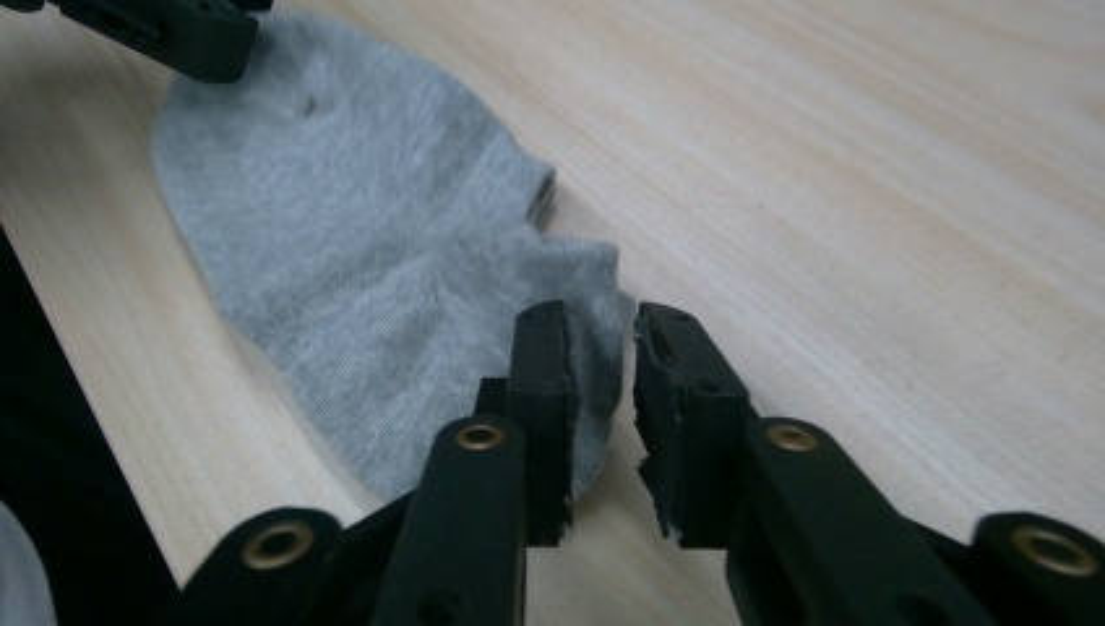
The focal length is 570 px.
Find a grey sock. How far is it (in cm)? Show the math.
Pixel: (358, 194)
Endpoints: (280, 367), (531, 158)
Size in pixels = √((531 - 280)² + (367 - 158)²) = 327 px
True size ≈ 8.2 cm
Depth = focal length × true size / size in pixels = 570 × 8.2 / 327 = 14.3 cm
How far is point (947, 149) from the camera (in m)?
0.14
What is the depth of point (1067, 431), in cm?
11.5
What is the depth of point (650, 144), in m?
0.16
